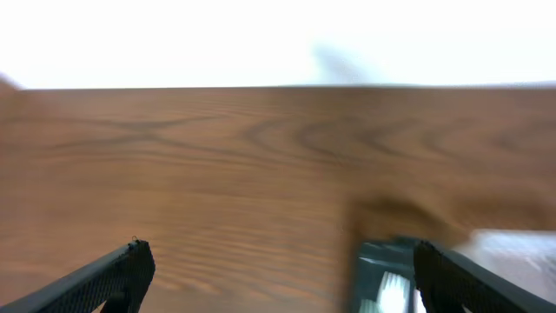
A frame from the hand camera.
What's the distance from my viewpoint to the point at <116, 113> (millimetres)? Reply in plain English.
The distance from the camera to the point at <116, 113> is 546 millimetres.

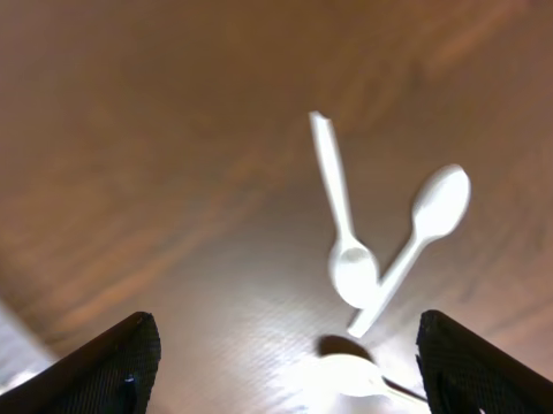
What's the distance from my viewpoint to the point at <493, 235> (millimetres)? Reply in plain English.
The distance from the camera to the point at <493, 235> is 317 millimetres.

